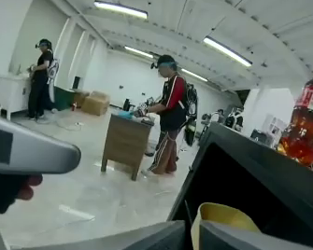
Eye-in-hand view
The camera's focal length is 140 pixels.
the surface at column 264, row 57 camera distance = 245 centimeters
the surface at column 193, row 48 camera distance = 357 centimeters
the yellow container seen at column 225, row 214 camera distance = 20 centimeters
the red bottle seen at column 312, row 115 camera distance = 11 centimeters
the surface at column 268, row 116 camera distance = 313 centimeters
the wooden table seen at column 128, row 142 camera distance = 161 centimeters
